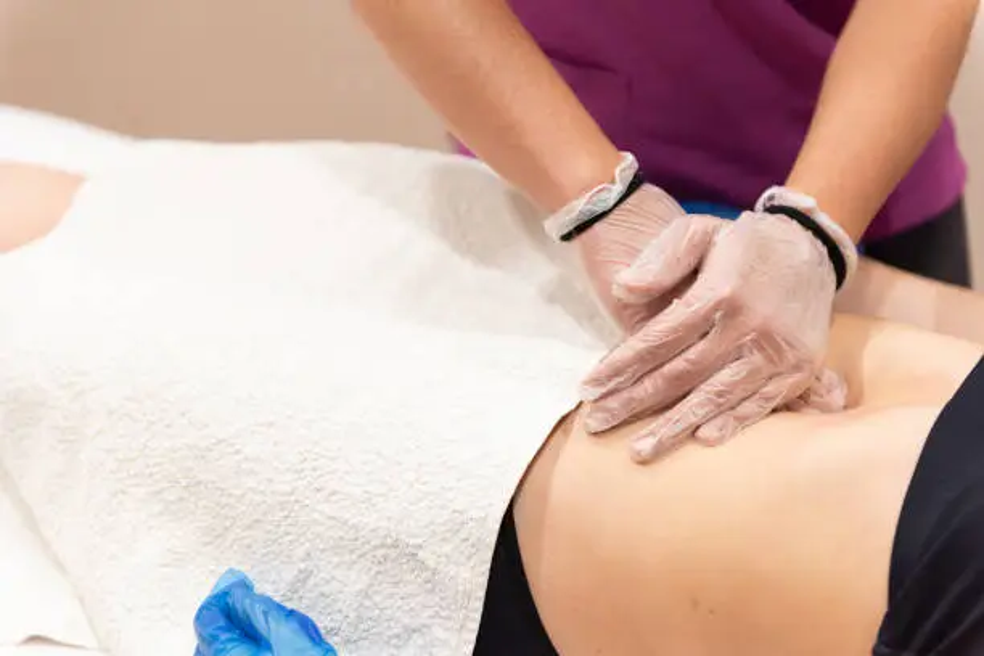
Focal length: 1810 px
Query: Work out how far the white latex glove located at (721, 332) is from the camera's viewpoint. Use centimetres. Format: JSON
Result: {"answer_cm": 105.2}
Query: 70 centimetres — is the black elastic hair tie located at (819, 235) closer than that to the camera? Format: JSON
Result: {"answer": false}
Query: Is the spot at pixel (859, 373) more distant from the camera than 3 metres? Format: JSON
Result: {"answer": false}
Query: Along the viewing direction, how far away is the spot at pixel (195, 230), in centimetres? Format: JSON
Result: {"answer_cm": 125.1}
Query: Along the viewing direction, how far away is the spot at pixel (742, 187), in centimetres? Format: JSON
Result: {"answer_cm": 135.2}
